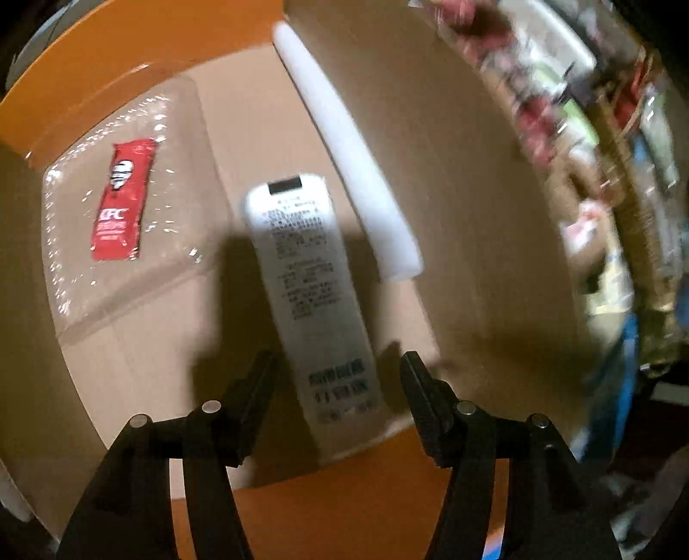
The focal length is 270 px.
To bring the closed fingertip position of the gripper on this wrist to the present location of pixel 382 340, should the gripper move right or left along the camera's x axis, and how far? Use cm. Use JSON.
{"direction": "right", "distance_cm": 2.3}

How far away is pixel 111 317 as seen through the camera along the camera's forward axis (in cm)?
11.0

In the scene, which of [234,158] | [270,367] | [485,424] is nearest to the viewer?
[485,424]

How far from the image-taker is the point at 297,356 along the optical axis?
0.369 ft

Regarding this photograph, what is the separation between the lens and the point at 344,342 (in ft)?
0.377

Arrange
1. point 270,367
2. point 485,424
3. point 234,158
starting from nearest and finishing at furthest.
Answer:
point 485,424
point 270,367
point 234,158

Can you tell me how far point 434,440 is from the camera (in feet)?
0.227

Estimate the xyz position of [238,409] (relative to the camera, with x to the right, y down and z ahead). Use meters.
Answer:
(-0.032, 0.040, 0.075)

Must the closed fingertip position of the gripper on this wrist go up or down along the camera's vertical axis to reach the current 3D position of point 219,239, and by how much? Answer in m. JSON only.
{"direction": "up", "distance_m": 0.058}

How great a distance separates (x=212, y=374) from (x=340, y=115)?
0.511ft

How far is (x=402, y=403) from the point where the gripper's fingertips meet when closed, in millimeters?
48

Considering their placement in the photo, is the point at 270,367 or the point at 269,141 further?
the point at 269,141

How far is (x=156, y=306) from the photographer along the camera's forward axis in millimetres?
116

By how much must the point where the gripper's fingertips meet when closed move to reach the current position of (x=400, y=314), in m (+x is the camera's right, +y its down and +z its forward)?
(0.033, -0.020, 0.006)

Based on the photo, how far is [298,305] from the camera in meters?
0.112

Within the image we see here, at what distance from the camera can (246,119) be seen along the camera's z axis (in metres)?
0.126

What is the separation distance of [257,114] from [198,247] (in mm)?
85

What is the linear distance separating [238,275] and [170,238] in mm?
44

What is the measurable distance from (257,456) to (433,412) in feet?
0.343

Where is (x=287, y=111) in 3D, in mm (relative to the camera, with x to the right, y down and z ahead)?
(-30, -103, 130)

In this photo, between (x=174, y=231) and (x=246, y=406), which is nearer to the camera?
(x=246, y=406)

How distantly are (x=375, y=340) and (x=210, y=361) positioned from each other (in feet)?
0.283

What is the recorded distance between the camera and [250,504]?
10.8 centimetres

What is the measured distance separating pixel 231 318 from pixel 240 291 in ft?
0.046

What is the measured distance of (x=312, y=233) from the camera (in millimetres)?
111

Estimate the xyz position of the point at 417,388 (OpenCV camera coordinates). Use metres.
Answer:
(0.029, 0.038, 0.091)

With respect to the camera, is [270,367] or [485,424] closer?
[485,424]
